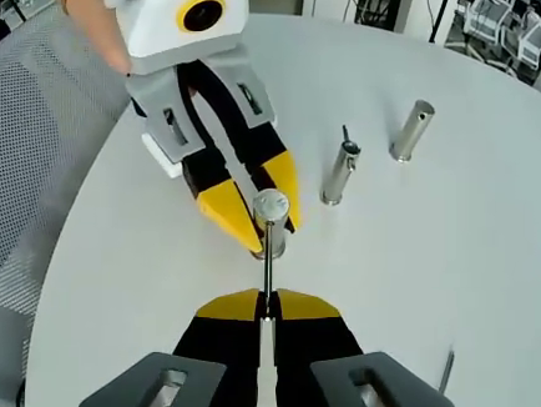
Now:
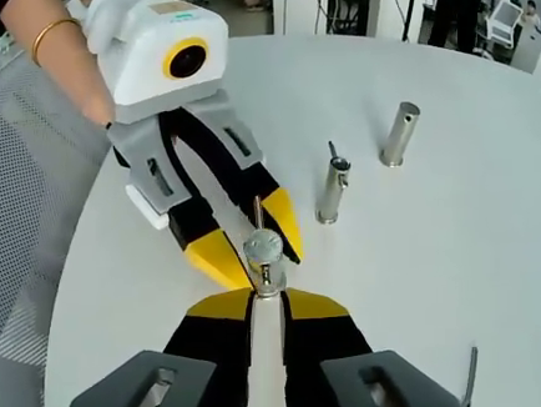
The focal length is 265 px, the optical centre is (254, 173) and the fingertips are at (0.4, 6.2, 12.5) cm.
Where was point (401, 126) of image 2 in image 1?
[414, 123]
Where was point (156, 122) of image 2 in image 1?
[174, 74]
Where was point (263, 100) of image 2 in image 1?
[284, 77]
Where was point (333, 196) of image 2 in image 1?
[340, 178]
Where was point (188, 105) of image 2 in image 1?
[206, 58]
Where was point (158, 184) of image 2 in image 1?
[174, 133]
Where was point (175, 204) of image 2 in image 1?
[189, 153]
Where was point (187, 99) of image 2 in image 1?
[204, 52]
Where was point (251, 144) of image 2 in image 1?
[263, 102]
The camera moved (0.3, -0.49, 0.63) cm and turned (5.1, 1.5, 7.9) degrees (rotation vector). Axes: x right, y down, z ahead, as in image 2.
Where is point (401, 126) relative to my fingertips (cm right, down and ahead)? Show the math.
In image 1: (414, 123)
Lens distortion: too large to triangulate
Estimated depth ≈ 19.7 cm
Right of the camera ≈ 12.5 cm
Down from the camera ≈ -4.0 cm
From the fingertips = (right, down, depth) − fingertips = (12.5, -4.0, 19.7) − (0.4, 6.2, 12.5) = (12.1, -10.2, 7.2) cm
Between the fingers? no
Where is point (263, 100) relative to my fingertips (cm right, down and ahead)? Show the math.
In image 1: (284, 77)
Lens distortion: small
Without the rotation = (284, 77) rotated by (-5.1, -1.5, -7.9) degrees = (265, 100)
Parallax in x = 265 − 263 = 2 px, too small to triangulate
Estimated depth ≈ 31.8 cm
Right of the camera ≈ 1.2 cm
Down from the camera ≈ -9.1 cm
From the fingertips = (right, down, depth) − fingertips = (1.2, -9.1, 31.8) − (0.4, 6.2, 12.5) = (0.8, -15.3, 19.3) cm
Between the fingers? no
